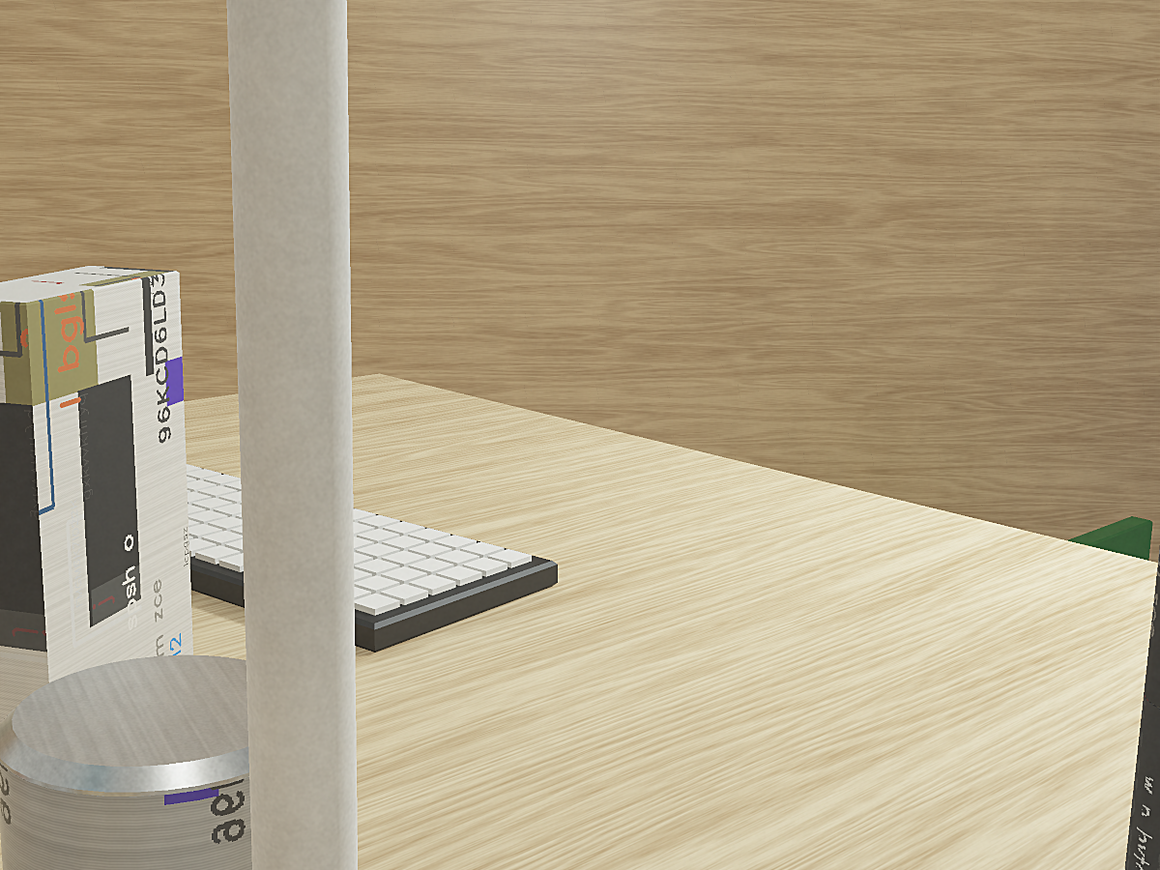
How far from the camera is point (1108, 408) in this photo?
3.465 metres

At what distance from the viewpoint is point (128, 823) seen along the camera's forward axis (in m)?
0.331

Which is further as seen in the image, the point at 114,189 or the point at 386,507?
the point at 114,189

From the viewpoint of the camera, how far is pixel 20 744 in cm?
34.3

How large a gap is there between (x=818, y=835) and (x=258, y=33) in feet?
1.371

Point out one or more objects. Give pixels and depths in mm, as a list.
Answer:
- box [91,475]: 543 mm

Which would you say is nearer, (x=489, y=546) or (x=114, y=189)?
(x=489, y=546)

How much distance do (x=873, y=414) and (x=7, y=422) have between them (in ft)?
9.852

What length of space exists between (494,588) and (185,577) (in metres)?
0.188

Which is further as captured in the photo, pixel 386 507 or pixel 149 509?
pixel 386 507

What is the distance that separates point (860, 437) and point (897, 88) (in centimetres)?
74.8

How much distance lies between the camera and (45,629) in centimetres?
52.4

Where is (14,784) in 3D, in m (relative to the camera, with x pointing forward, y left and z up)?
(0.339, 0.124, -0.076)

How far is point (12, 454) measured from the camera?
20.21 inches

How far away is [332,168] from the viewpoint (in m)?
0.195

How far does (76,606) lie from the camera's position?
0.541 meters

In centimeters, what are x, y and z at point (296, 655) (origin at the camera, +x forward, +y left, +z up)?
(20.6, 3.8, -2.9)

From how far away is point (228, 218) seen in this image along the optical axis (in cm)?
312.7
